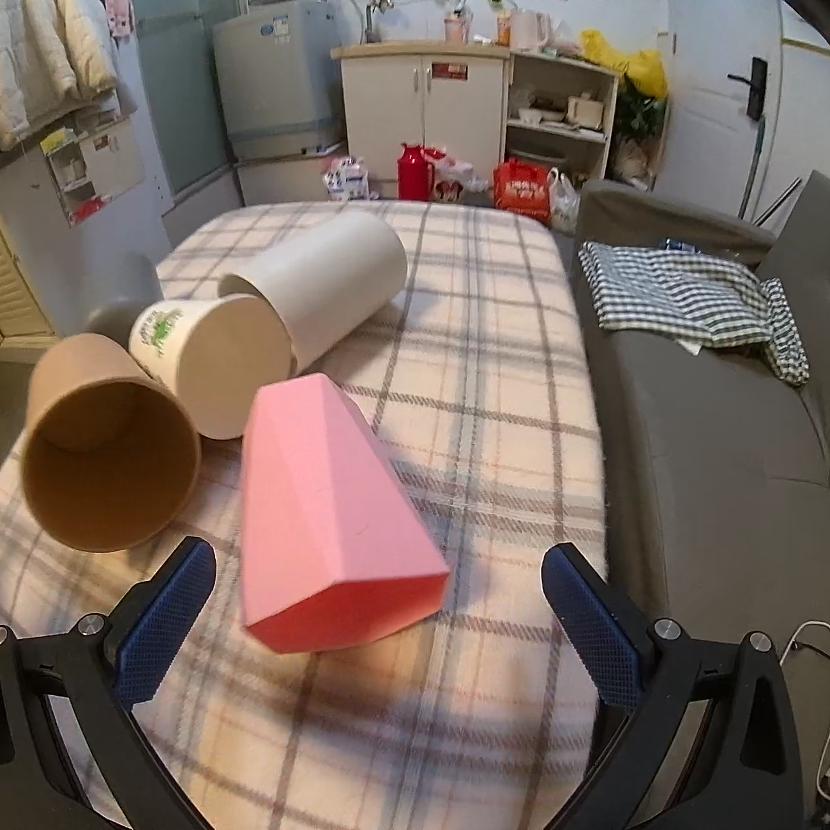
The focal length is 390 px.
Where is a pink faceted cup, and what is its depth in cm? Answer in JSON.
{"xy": [323, 518], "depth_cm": 10.5}
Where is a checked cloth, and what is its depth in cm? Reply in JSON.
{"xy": [693, 294], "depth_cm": 54.5}
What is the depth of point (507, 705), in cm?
11.7
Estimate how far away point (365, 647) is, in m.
0.14
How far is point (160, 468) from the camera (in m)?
0.18
